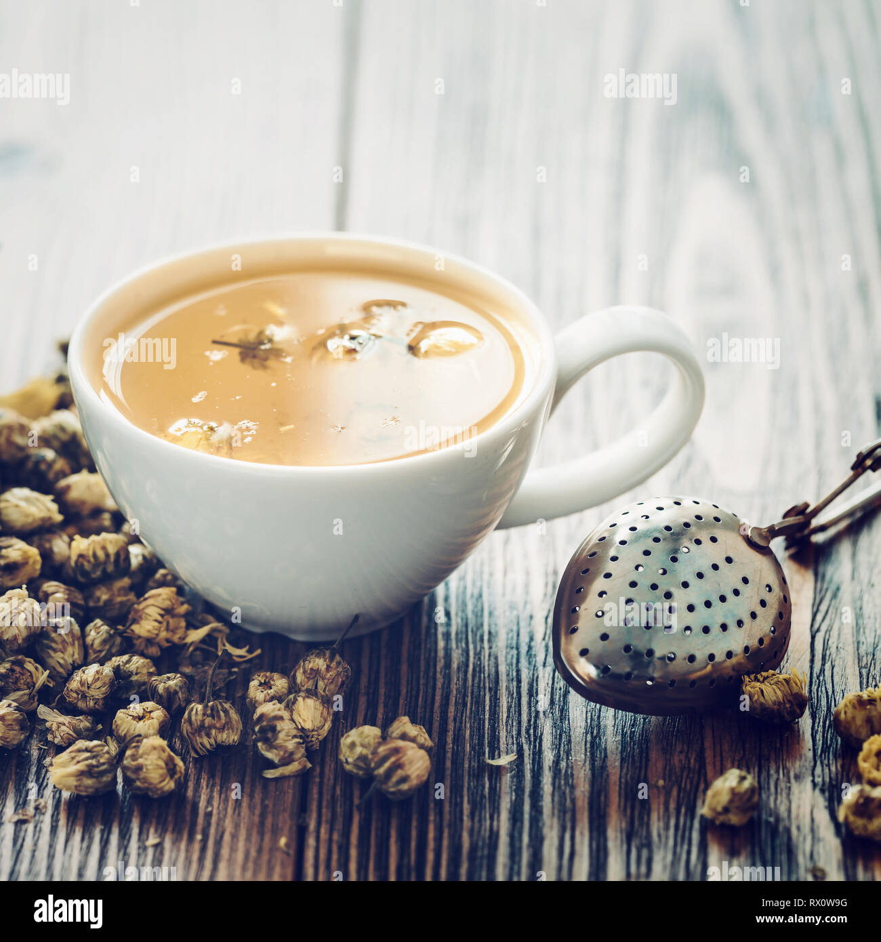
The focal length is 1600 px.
### Could you tell me the width of the cup handle at (630, 446)?
2.8 cm

### Could you tell me the width of the perforated strainer ball?
4.5 cm

### How far off is the amber tea at (318, 367) from the cup handle at (630, 446)?
6.8 cm

### Estimate the physical length of the cup handle at (630, 446) from the picture.
4.8 cm

